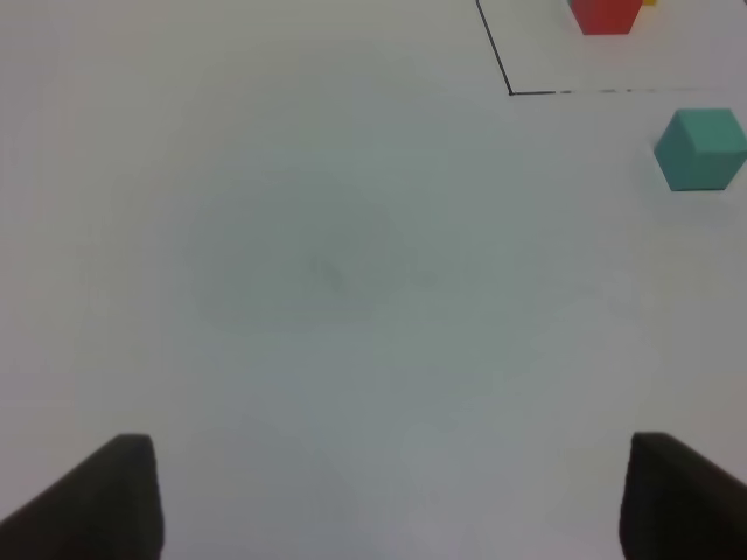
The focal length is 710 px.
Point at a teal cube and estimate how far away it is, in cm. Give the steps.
Pixel: (702, 151)
Edges: (700, 110), (700, 190)
Size in the image = 190 − 110 = 80 px
Actual size ≈ 5.1 cm
Distance from the camera = focal length × actual size ÷ size in the image = 710 × 5.1 ÷ 80 = 45.3 cm
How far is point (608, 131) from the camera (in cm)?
49.8
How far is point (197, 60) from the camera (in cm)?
51.7
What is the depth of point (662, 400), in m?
0.378
